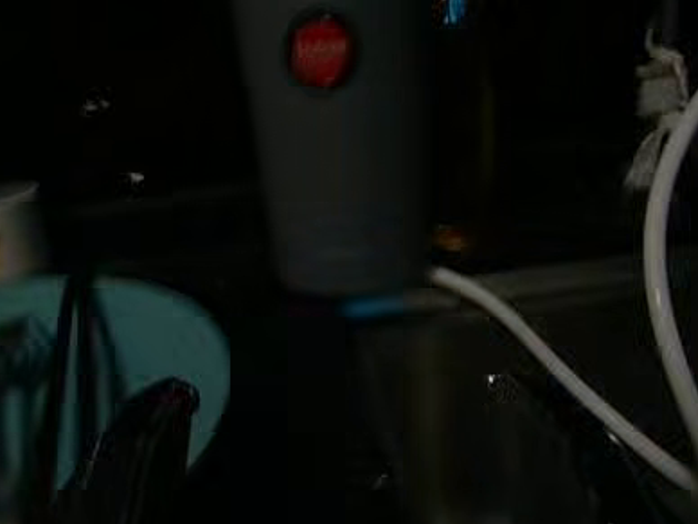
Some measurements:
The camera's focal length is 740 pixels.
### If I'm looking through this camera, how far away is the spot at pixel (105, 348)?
about 310 millimeters

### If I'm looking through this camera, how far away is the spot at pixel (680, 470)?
about 451 millimeters

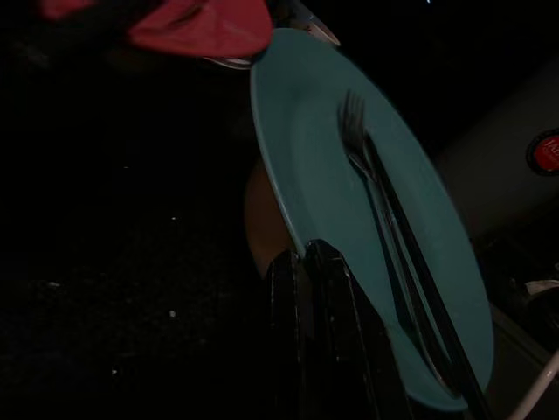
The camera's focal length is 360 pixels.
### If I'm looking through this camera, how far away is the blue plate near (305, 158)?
about 179 millimeters

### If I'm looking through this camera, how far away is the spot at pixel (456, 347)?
about 152 millimeters

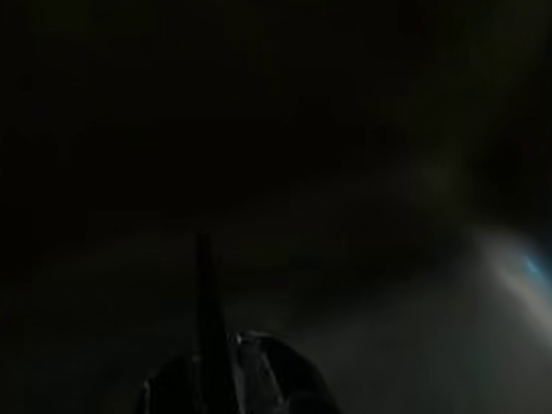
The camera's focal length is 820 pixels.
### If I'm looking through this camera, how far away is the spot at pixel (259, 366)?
about 90 millimeters

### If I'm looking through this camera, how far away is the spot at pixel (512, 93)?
about 399 millimeters

